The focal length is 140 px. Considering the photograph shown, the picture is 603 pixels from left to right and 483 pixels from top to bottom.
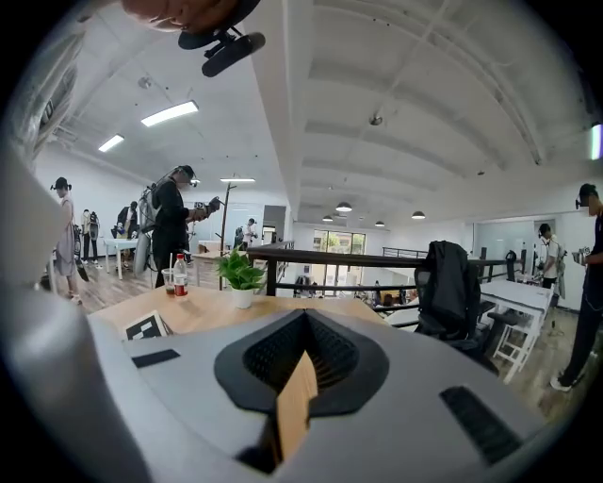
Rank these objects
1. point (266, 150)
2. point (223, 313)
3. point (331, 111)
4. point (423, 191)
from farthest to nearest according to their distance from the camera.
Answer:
1. point (423, 191)
2. point (266, 150)
3. point (331, 111)
4. point (223, 313)

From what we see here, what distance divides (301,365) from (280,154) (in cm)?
200.3

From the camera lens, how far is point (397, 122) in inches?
85.46

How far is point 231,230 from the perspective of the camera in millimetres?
5422

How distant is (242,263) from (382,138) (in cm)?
402.7

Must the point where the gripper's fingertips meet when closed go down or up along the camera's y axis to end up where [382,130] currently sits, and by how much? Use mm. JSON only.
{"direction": "up", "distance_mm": 2570}

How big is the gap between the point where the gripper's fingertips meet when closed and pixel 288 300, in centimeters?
71.0

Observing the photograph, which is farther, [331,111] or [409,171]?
[409,171]

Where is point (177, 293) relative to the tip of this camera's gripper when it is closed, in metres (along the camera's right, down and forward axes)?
(-0.579, 0.193, 0.402)

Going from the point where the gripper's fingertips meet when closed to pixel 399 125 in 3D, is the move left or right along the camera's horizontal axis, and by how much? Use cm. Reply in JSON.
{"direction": "right", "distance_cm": 206.3}

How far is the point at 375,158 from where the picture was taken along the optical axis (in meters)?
3.615

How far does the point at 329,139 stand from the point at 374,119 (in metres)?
1.846

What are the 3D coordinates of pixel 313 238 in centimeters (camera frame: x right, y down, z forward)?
(49.1, -13.6, 778.8)

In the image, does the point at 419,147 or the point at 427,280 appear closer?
the point at 427,280

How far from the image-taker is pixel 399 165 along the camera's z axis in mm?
3680

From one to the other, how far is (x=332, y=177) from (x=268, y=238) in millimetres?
3265

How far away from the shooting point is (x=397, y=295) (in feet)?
17.913

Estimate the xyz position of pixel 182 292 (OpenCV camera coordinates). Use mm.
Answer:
(-566, 242, 521)

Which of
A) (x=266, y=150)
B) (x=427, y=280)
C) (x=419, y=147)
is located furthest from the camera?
(x=266, y=150)

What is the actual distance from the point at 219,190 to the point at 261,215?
2.231 metres

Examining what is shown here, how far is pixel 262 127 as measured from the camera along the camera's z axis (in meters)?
2.854

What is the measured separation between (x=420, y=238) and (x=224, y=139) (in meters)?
8.675

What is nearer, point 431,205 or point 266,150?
point 266,150

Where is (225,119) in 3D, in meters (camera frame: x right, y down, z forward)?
(-1.808, -2.790, 2.441)

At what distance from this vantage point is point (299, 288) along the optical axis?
94.5cm

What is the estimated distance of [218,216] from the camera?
17.296 feet

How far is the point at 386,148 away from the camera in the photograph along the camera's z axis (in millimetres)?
3097
